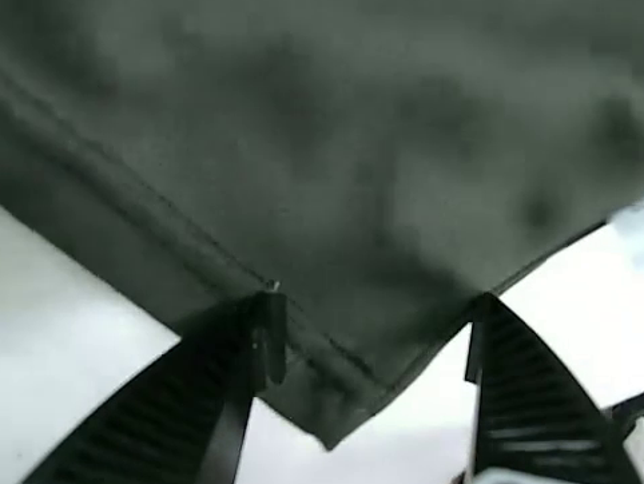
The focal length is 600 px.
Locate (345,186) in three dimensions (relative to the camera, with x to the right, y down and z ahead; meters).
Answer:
(0.005, -0.011, 0.123)

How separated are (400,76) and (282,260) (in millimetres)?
45

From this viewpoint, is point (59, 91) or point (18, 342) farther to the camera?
point (18, 342)

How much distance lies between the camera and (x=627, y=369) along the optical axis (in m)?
0.19

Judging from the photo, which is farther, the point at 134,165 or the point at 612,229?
the point at 612,229

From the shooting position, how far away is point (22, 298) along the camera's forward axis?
0.423 feet

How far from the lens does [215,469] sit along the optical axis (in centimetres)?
9.2

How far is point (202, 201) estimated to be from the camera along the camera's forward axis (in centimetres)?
12.1

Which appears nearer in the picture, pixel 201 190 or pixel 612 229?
pixel 201 190

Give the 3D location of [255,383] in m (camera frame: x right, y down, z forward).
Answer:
(-0.013, 0.027, 0.117)

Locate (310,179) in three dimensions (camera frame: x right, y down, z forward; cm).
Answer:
(-0.2, -1.3, 12.2)

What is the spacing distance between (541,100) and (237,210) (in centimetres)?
6.6

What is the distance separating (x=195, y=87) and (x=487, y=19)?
5.7 centimetres

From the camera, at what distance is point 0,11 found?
10.1 centimetres

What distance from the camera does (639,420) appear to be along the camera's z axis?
0.21 m

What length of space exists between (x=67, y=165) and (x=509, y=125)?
0.09 m

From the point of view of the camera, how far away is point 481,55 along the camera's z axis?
4.60 inches

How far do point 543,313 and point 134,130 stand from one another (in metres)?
0.12

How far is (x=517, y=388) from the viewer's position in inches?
3.85

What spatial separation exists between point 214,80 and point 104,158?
0.03 metres

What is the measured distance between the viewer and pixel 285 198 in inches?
4.84
